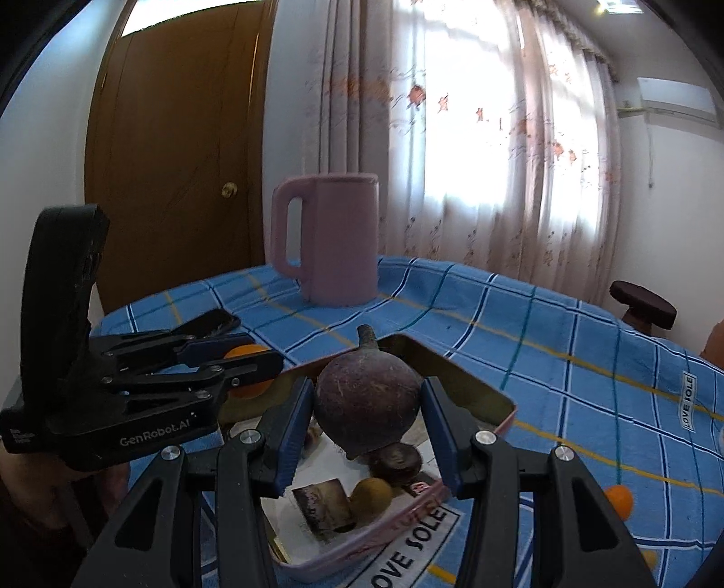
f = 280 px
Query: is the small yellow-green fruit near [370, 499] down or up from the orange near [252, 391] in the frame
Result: down
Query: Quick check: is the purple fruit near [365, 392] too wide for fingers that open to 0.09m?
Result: no
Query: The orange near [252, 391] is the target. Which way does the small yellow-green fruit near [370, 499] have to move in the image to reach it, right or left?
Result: left
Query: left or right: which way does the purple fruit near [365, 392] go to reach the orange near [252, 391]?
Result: left
